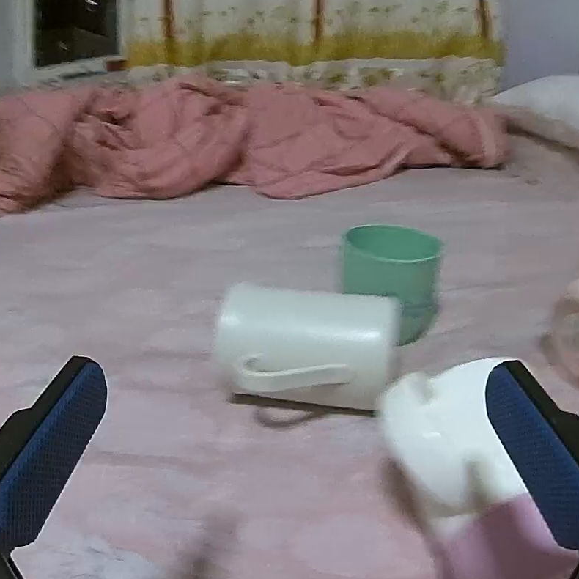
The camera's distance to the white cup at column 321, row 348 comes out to 264 millimeters.
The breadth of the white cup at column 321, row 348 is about 71 millimeters.
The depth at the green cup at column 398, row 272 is 354 millimeters.
